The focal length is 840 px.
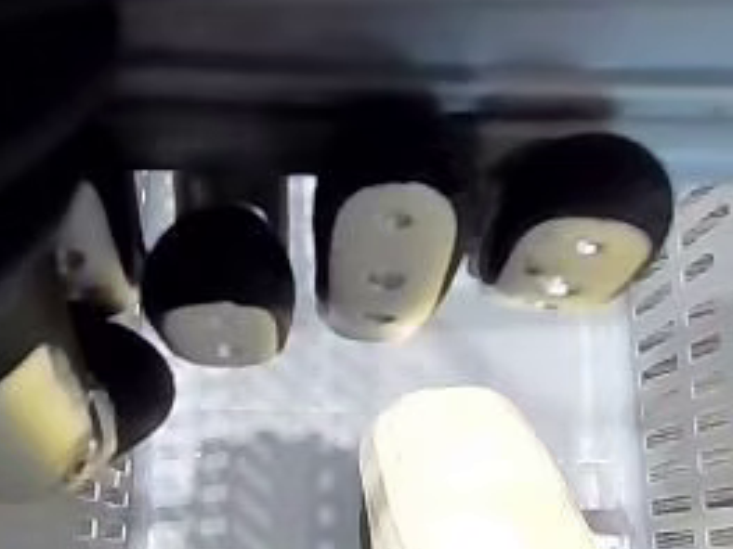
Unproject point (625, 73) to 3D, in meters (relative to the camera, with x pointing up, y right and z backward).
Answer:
(0.017, 0.021, -0.078)

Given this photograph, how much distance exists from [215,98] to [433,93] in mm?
19

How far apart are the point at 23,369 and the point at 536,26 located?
0.173 ft

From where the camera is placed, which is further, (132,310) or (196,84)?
(132,310)

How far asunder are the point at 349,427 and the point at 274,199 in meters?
0.267

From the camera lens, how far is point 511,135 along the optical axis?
0.276ft

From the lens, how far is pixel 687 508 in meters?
0.316

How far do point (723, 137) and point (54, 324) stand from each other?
0.216 ft

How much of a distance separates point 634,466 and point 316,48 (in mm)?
316

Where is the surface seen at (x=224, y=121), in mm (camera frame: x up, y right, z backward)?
(14, -13, -79)

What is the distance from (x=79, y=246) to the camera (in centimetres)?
8.1

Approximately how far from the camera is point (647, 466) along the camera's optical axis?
1.137 ft

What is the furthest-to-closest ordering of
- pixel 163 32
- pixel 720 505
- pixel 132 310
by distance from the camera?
pixel 720 505
pixel 132 310
pixel 163 32

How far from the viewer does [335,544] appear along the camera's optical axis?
0.338m

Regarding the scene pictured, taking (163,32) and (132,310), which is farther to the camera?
(132,310)

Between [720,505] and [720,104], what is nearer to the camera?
[720,104]

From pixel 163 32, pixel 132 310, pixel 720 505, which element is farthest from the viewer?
pixel 720 505

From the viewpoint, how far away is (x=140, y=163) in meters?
0.083

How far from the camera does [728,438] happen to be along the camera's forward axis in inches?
11.64

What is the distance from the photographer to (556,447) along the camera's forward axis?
35.7cm

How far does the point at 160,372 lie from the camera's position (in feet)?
0.361

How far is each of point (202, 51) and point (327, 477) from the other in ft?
0.965

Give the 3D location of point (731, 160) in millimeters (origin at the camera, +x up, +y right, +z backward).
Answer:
(11, 35, -92)
